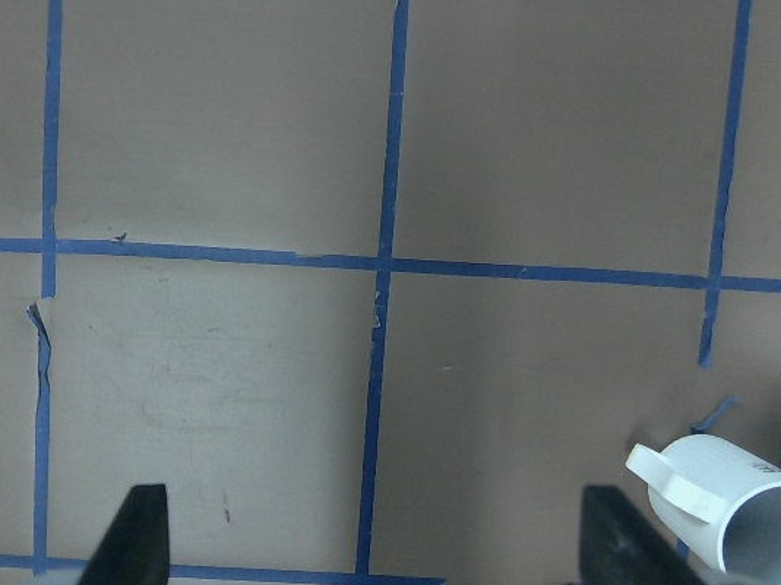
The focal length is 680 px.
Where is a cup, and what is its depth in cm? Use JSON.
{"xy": [714, 493], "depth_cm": 42.1}
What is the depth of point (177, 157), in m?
0.480
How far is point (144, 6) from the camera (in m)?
0.471
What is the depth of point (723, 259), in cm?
49.1
